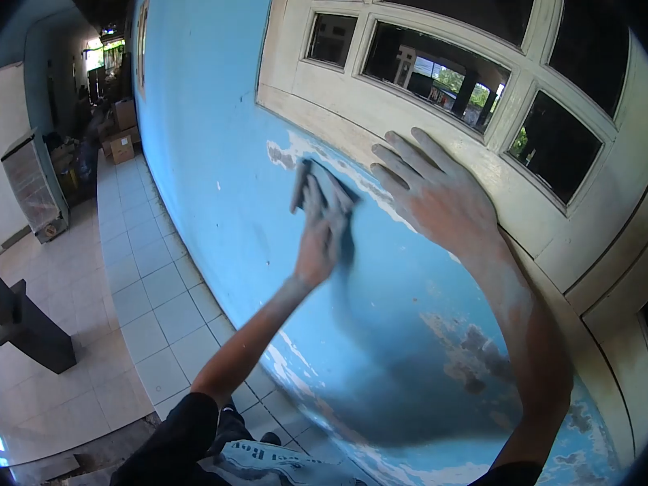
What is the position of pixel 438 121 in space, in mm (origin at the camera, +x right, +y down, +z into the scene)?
(119, -125, 215)

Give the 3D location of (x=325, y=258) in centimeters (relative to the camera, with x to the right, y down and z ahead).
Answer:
(0.2, 2.3, 36.2)

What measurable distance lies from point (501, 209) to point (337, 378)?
618 millimetres

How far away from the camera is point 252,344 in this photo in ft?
1.106

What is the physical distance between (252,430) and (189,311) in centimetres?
90.0

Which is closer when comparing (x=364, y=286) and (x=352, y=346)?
(x=364, y=286)

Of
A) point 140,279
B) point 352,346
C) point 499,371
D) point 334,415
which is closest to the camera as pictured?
point 499,371

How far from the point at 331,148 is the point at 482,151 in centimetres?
20.9

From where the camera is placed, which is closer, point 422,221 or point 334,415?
point 422,221

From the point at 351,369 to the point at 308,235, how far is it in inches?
14.85

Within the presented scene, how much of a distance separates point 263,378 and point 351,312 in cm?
122.2

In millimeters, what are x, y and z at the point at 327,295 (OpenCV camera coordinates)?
(8, 106, 502)

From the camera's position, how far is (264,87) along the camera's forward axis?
1.262 feet

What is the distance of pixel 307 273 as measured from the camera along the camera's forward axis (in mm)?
366

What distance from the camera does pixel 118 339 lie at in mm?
1405

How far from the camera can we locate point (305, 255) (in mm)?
369

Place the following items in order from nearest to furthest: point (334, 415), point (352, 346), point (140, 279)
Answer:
1. point (352, 346)
2. point (334, 415)
3. point (140, 279)

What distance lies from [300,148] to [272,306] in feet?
0.828

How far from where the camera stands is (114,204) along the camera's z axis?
2036 millimetres

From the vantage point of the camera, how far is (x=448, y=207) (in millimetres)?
213

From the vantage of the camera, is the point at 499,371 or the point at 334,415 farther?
the point at 334,415

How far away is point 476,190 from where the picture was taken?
20.2cm

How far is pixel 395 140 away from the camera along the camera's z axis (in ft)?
0.815
